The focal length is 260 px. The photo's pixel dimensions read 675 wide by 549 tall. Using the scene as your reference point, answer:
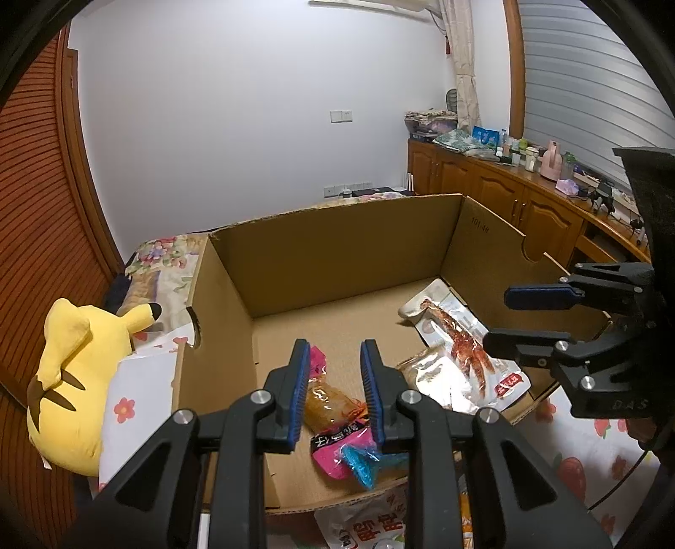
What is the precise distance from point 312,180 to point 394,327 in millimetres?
1809

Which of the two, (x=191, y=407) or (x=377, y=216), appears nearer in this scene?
(x=191, y=407)

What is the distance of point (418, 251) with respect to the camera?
316 mm

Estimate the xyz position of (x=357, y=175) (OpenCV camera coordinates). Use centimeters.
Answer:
(17.9, -84.8, 197.9)

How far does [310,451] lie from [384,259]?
0.22 metres

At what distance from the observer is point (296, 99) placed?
1462mm

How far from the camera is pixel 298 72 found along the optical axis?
134.0cm

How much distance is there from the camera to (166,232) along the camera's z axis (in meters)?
1.68

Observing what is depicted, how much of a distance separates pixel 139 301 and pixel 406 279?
2.734 ft

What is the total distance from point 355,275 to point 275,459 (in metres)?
0.22

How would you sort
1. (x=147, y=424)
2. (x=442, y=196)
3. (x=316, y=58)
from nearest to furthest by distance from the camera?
1. (x=147, y=424)
2. (x=442, y=196)
3. (x=316, y=58)

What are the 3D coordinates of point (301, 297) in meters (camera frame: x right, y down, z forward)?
(-0.041, 0.019, 0.306)

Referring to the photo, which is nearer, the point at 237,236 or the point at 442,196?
the point at 237,236

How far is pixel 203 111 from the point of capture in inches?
50.82

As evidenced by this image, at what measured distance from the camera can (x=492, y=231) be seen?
247 mm

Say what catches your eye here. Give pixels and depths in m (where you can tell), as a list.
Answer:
- blue packet (359,463): 0.139 m
- yellow plush toy (72,372)
- white chicken-feet packet (464,351): 0.232 m
- open cardboard box (338,245): 0.281 m
- clear sesame candy pack (426,372)
- pink packet (329,401): 0.192 m

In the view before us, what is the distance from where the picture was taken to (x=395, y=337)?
0.910 feet

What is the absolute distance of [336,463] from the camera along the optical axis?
0.16 metres
